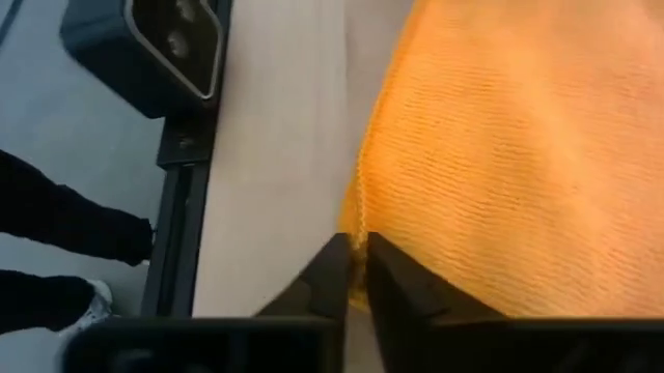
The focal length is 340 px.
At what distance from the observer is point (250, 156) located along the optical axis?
4.40 inches

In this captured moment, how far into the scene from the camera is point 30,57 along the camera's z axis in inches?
51.83

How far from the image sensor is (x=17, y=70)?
1302mm

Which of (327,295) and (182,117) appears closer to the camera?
(327,295)

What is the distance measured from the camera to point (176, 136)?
0.390ft

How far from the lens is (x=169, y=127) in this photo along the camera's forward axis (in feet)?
0.397

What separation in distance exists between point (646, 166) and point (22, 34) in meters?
1.965

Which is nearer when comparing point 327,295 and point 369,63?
point 327,295

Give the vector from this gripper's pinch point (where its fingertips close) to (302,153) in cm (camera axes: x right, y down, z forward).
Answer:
(-2.0, -3.0, 0.0)

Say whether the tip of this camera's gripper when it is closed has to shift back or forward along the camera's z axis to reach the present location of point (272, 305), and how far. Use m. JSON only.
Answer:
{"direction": "back", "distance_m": 0.047}

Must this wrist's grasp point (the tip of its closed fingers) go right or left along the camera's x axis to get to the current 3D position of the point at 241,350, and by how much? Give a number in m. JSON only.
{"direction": "left", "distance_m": 0.020}

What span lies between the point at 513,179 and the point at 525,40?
2.22 inches

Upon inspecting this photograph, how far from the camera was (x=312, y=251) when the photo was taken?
0.327 ft

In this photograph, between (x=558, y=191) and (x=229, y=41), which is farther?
(x=229, y=41)

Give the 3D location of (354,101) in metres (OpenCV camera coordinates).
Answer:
(0.008, -0.029, 0.114)

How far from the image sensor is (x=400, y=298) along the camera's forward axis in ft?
0.240

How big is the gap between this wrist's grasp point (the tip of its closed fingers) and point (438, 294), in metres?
0.044

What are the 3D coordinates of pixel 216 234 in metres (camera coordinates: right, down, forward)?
(-0.036, 0.015, 0.105)

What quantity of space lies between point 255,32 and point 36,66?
5.456 ft

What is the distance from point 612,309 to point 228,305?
108 millimetres

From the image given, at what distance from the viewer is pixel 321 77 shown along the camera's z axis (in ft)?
0.385

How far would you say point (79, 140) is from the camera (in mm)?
1109

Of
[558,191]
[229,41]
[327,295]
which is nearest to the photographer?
[327,295]

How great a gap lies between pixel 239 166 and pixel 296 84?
0.035 metres

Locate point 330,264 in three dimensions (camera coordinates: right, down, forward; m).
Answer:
(0.000, 0.018, 0.081)

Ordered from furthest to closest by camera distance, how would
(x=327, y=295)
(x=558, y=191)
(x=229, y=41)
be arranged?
1. (x=229, y=41)
2. (x=558, y=191)
3. (x=327, y=295)

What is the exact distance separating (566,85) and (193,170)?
0.437 ft
